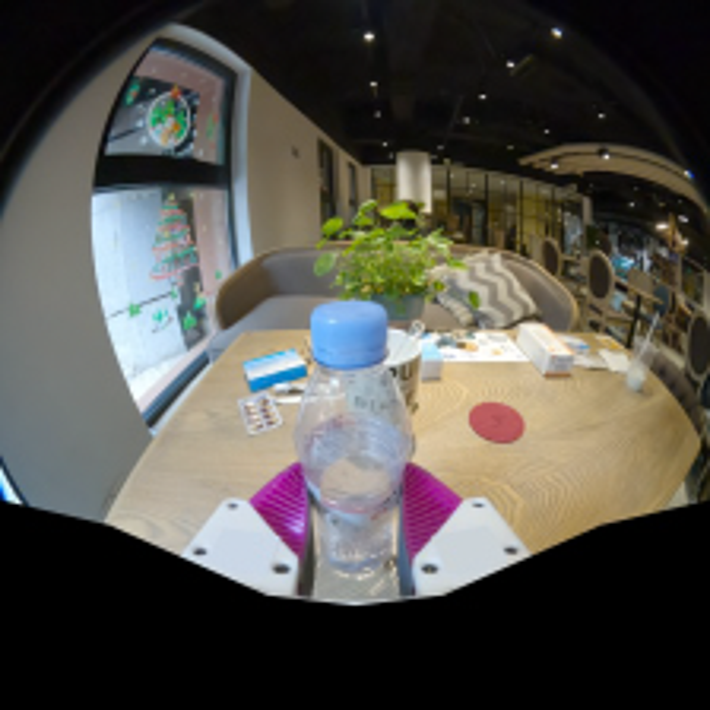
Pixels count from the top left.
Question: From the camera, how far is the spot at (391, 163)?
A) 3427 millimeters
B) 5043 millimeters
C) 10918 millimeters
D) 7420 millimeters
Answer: B

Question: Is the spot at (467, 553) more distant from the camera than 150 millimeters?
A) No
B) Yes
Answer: A

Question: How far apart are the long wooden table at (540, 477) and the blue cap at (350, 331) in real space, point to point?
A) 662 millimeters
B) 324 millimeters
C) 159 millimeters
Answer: B

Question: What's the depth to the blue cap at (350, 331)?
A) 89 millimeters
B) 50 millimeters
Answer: A

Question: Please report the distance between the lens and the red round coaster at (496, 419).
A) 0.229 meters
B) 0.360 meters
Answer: B

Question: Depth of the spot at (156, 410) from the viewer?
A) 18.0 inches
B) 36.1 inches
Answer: B

